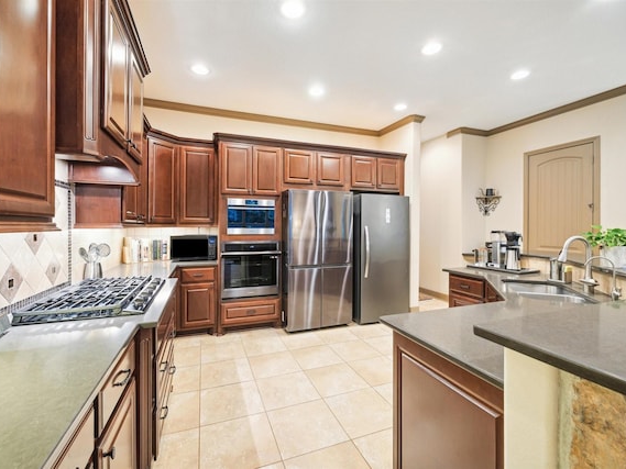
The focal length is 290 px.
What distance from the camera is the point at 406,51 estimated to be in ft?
8.78

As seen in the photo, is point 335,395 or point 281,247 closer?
point 335,395

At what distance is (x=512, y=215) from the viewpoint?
4583 mm

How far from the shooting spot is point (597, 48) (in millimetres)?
2700

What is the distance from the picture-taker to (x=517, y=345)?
2.17 ft

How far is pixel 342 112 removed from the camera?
4.07 metres

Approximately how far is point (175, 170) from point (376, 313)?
3.14 metres

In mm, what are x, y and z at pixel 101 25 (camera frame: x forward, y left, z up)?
(1215, 924, 913)

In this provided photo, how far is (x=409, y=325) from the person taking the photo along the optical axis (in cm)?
131

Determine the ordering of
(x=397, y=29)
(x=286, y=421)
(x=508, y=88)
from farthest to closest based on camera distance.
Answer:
(x=508, y=88) > (x=397, y=29) > (x=286, y=421)

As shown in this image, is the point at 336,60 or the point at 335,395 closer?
the point at 335,395

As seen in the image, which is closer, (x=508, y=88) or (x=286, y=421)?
(x=286, y=421)

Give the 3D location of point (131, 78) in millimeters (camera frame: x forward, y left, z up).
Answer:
(1682, 1095, 941)

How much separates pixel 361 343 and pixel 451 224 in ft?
9.15

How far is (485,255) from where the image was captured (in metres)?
3.33

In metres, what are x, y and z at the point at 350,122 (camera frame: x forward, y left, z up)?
(4.46, -0.57, 1.74)

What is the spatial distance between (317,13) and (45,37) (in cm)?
184

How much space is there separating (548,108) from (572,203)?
1.33 meters

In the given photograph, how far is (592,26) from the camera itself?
2419 mm

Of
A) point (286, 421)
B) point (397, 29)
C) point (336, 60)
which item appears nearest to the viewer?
point (286, 421)

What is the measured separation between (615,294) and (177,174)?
3908mm

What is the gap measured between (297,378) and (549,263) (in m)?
2.45

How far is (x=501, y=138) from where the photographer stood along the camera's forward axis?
473 centimetres
